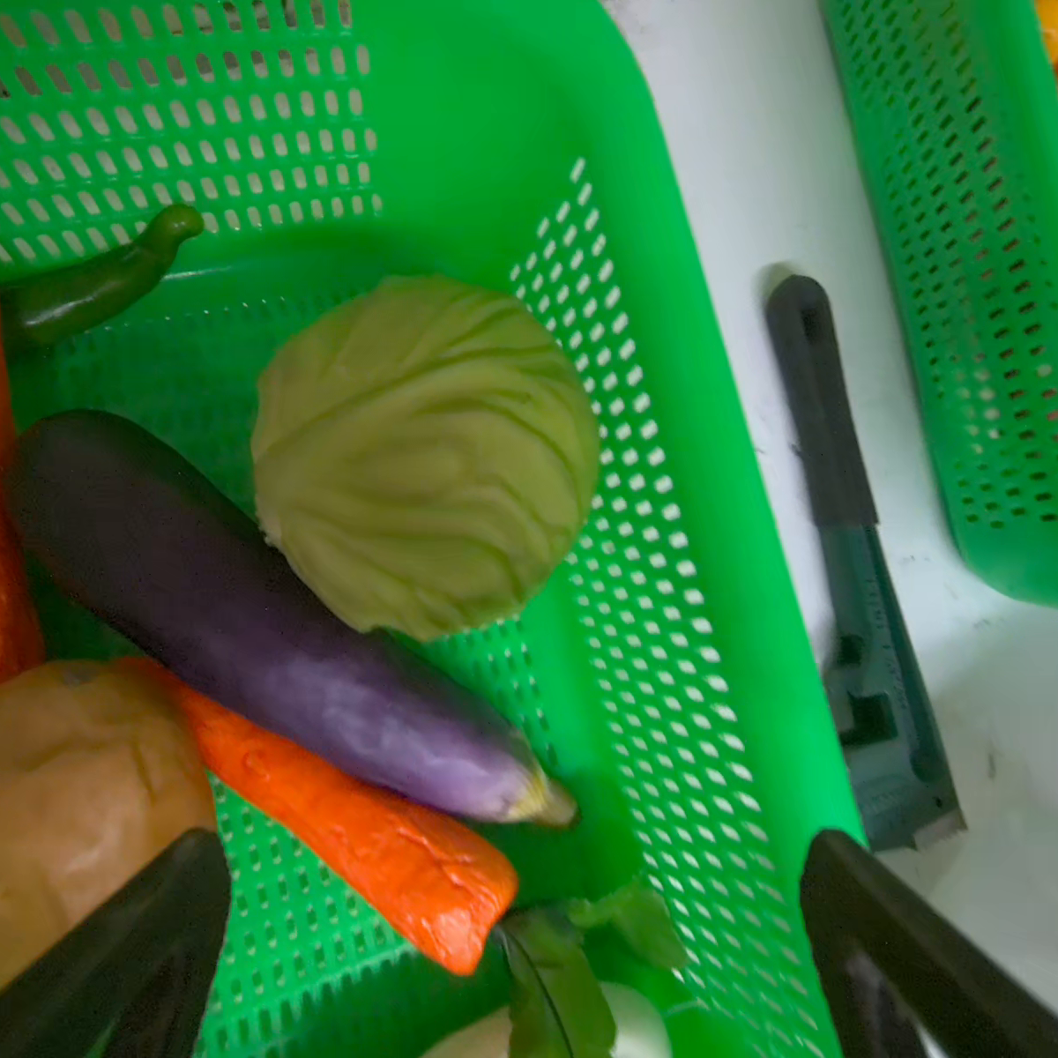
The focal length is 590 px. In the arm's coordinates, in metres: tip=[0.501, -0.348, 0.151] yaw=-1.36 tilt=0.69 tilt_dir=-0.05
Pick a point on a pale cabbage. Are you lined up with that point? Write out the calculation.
Pale cabbage: pixel (423, 452)
Spot straight below the gripper: (450, 769)
Offset right in the image: about -0.014 m
Offset up in the image: about 0.075 m
Image right, in the arm's axes = (cos(yaw), sin(yaw)) = (cos(-1.36), sin(-1.36)) = (0.209, -0.978)
Image up, in the arm's axes = (-sin(yaw), cos(yaw)) = (0.978, 0.209)
Move = offset right * image right + offset up * image up = -0.014 * (0.209, -0.978) + 0.075 * (0.978, 0.209) = (0.070, 0.029) m
Goal = tip + move = (0.501, -0.348) + (0.070, 0.029) = (0.571, -0.319) m
Length of the move = sqrt(0.070^2 + 0.029^2) = 0.076 m
Lined up (within 0.02 m)? 0.076 >= 0.02, so no
